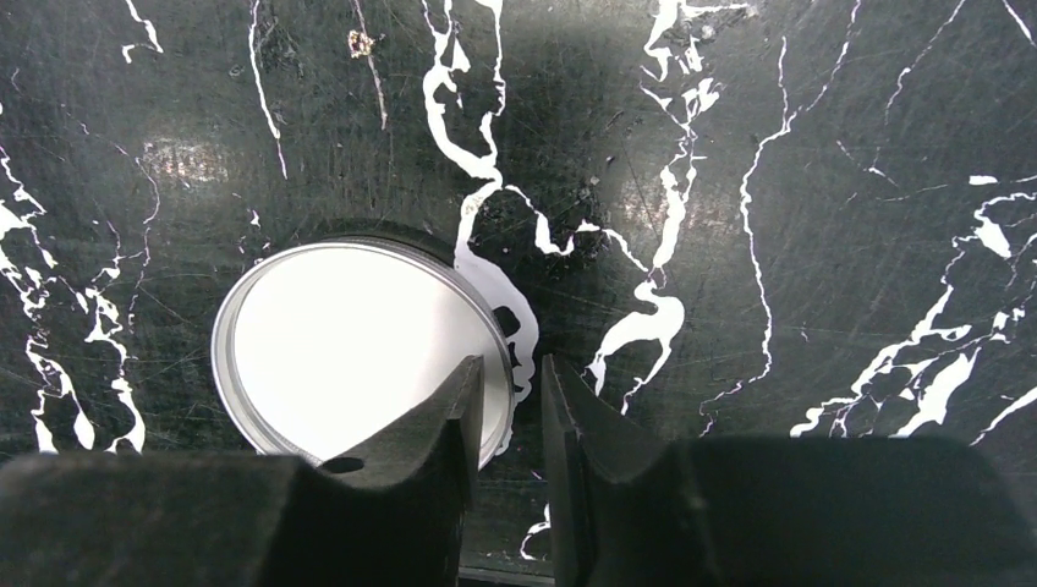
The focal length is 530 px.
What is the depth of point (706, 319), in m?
0.147
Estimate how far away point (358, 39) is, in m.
0.122
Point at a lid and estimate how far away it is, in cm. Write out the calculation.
Position in the image: (351, 318)
Endpoints: (213, 348), (507, 354)
Size in pixels = √((507 - 213)² + (354 - 348)²) = 294 px
Real size ≈ 8.4 cm
Distance = focal length × real size / size in pixels = 530 × 8.4 / 294 = 15.1 cm
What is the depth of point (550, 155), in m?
0.130
